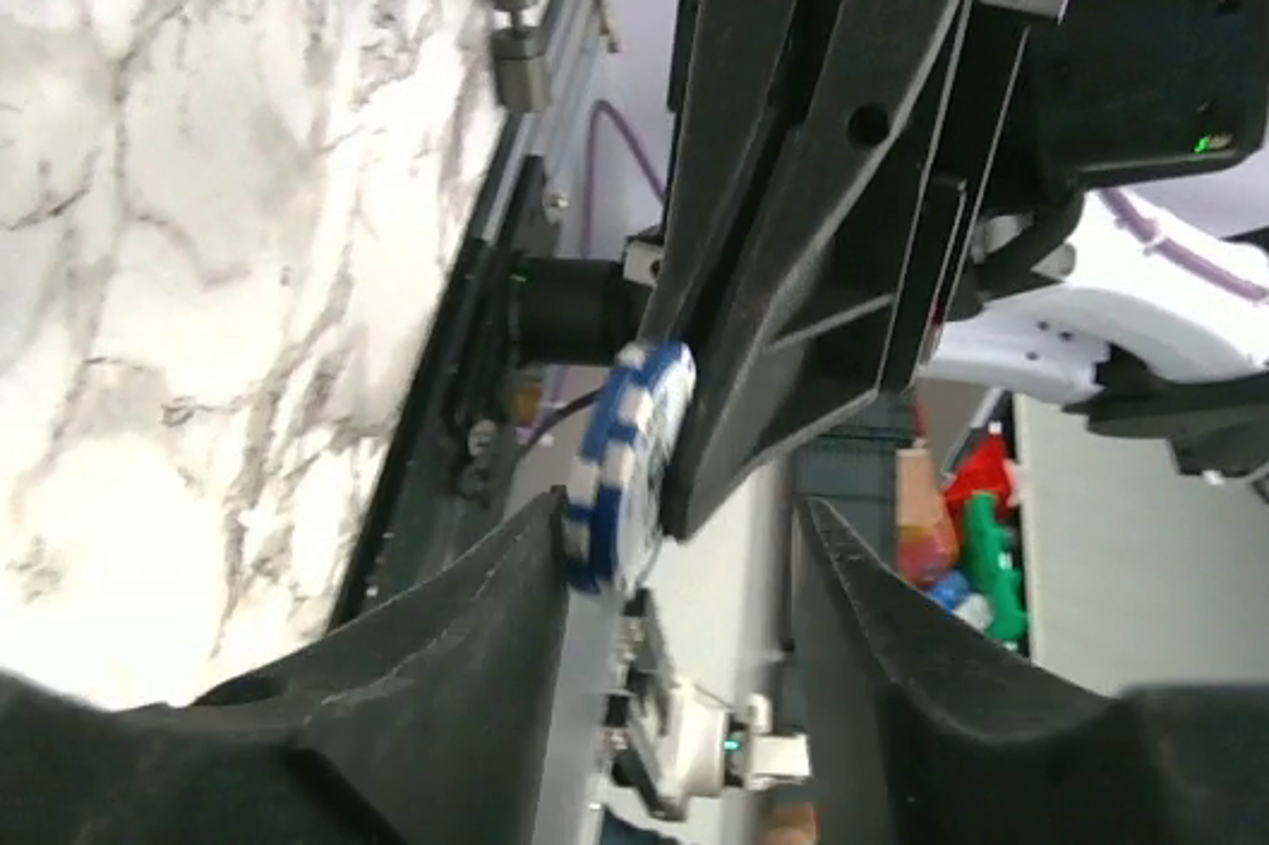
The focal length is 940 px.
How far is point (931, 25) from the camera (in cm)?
16.8
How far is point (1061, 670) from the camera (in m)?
2.70
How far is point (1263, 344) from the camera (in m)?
0.43
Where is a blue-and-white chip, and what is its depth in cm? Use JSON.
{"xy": [610, 522], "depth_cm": 12.9}
